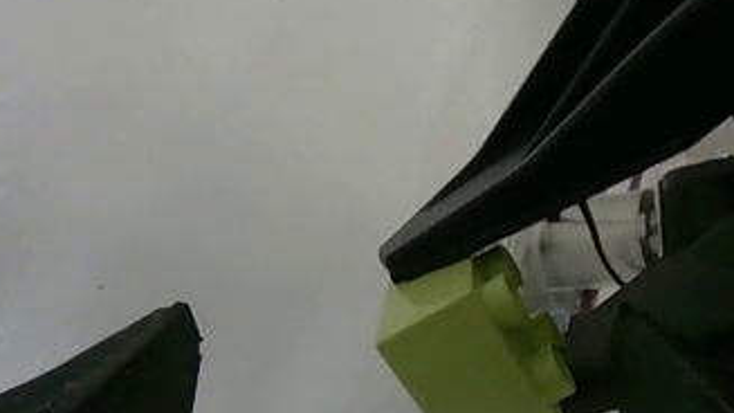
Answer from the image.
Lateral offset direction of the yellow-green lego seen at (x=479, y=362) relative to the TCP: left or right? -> Right.
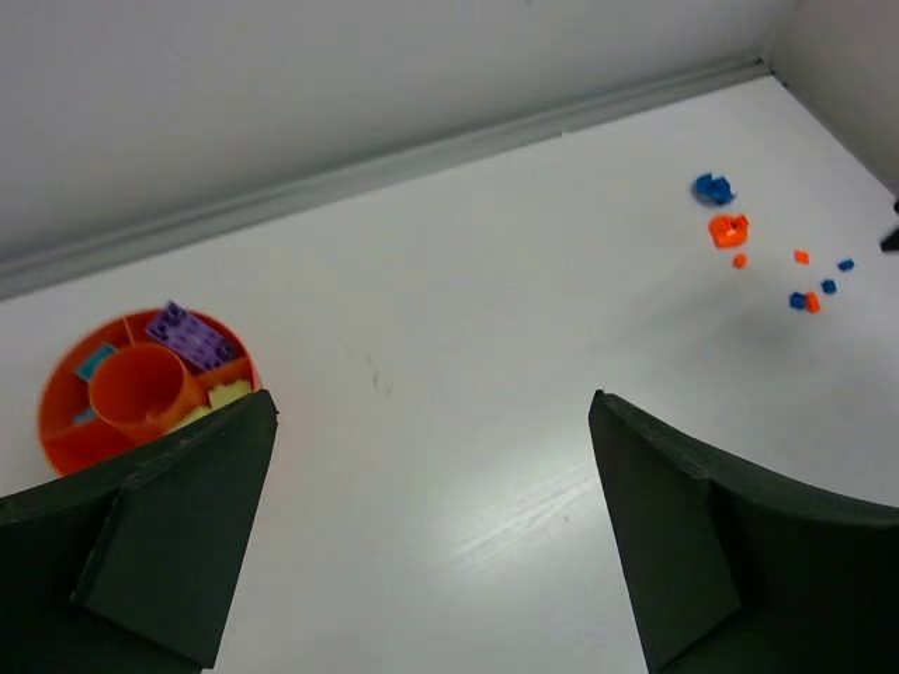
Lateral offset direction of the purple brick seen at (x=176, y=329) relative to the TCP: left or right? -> Left.
